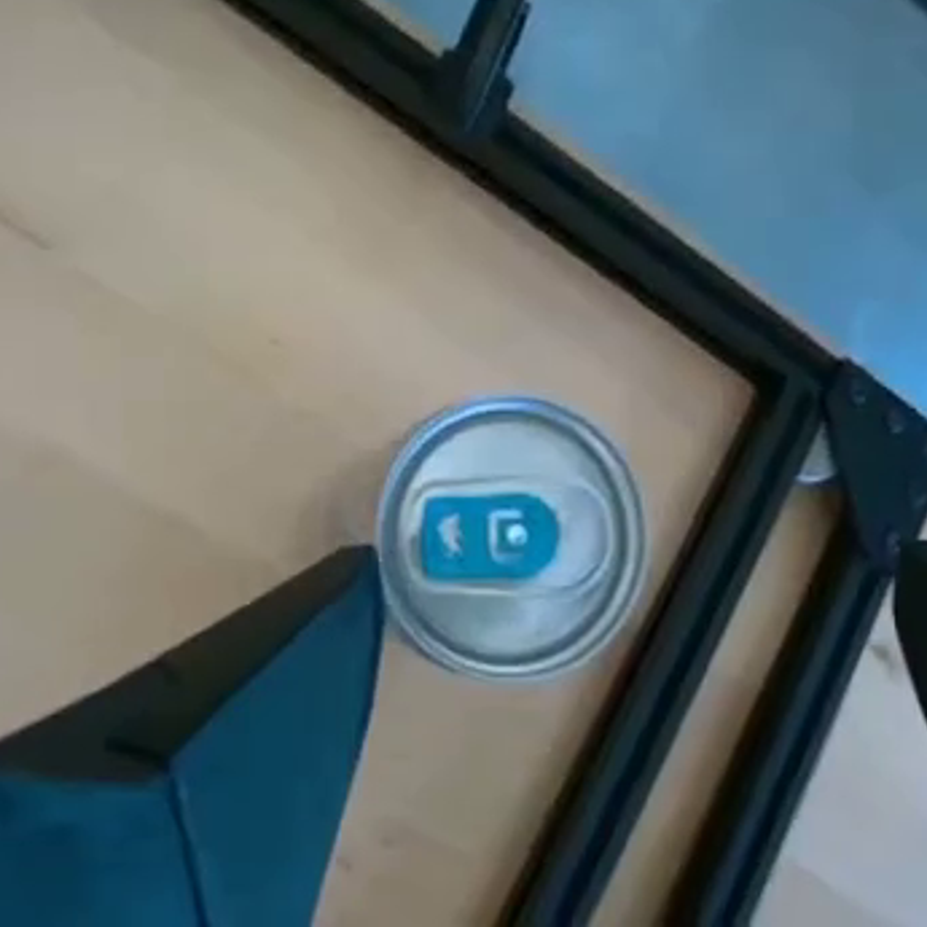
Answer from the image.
[request] Estimate how far from the lens the can @ (x=511, y=522) is. Give it in centimetres.
[reply] about 16.1 cm
[request] Tell me how wide the can @ (x=511, y=522) is. Give it in centimetres.
[reply] about 5.1 cm
